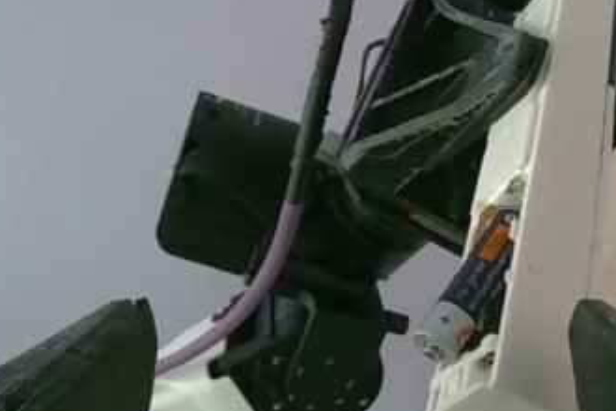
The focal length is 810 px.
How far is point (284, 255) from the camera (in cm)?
33.0
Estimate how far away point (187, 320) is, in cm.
73.5
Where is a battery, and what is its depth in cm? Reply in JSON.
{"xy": [441, 335], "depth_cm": 16.8}
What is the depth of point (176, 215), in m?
0.350
